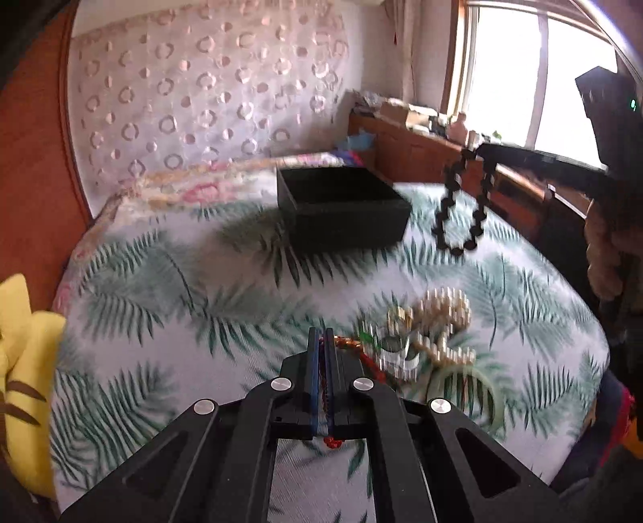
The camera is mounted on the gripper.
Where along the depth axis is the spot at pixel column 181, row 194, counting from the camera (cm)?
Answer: 96.8 cm.
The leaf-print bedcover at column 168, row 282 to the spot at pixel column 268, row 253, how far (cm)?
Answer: 10.9 cm.
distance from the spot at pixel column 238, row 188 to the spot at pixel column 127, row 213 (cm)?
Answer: 51.6 cm.
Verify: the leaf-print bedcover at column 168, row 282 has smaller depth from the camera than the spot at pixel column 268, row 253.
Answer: Yes.
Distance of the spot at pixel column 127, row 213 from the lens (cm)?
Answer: 77.1 cm.
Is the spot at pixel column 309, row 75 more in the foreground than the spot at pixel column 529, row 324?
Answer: No.
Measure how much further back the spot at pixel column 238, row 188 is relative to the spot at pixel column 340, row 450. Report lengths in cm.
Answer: 90.2 cm.
